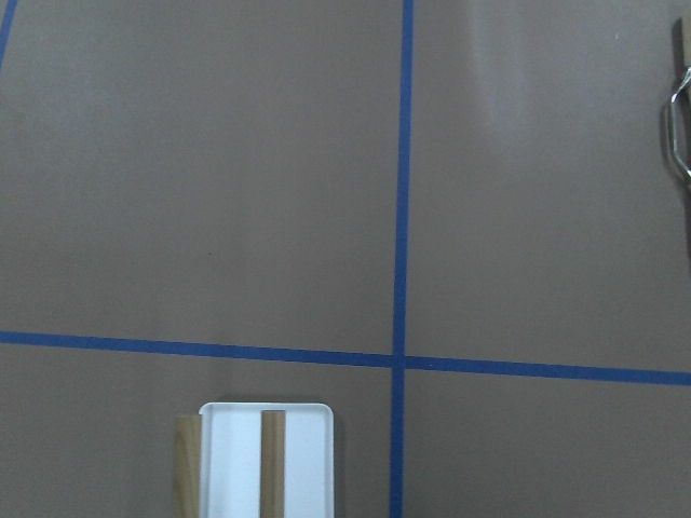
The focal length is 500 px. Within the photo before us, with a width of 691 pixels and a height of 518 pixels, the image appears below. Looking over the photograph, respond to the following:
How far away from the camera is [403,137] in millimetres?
444

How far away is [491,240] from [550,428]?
15.4 centimetres

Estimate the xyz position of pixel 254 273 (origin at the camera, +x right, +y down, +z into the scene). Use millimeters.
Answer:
(-78, 10, 426)

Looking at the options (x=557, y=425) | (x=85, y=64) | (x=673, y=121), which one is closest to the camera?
(x=557, y=425)

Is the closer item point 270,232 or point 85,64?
point 270,232

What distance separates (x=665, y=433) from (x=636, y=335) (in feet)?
0.247

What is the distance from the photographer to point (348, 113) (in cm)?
45.2

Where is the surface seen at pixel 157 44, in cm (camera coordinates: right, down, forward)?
(-18.1, -20.9, 48.1)

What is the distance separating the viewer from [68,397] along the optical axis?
16.26 inches

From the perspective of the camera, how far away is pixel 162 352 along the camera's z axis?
41.6 centimetres

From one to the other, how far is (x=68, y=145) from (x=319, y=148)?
233 mm

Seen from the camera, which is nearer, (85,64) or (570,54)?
(570,54)

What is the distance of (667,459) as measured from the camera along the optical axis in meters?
0.374

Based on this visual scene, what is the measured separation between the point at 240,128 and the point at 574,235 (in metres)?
0.305

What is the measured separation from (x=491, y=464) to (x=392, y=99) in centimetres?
31.6

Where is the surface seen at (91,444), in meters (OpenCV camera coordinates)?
(-0.205, 0.147, 0.404)

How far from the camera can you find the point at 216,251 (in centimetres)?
43.2

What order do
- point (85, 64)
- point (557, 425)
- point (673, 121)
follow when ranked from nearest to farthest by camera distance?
1. point (557, 425)
2. point (673, 121)
3. point (85, 64)

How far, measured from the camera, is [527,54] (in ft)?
1.488

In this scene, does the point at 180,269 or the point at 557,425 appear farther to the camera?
the point at 180,269

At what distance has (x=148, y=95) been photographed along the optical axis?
1.539 feet

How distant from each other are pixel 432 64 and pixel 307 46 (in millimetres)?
118

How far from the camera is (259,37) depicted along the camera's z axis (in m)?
0.475
